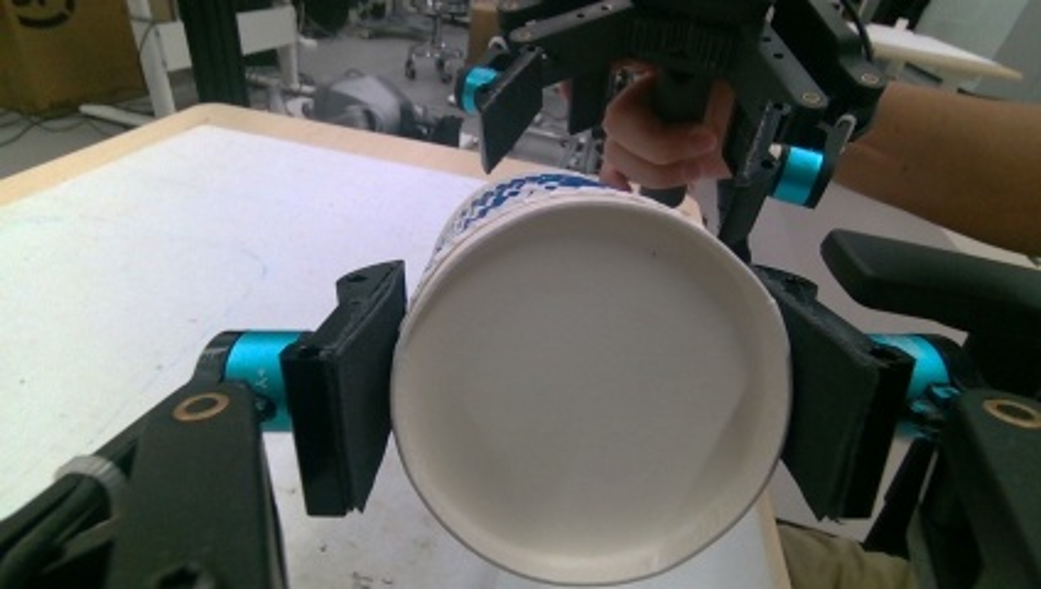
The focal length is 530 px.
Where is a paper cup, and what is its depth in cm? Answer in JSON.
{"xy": [590, 386], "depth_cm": 8.1}
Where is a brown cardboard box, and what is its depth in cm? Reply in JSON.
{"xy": [69, 65], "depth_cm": 190.3}
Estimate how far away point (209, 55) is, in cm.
115.2
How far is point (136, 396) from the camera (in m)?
0.254
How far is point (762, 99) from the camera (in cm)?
17.0
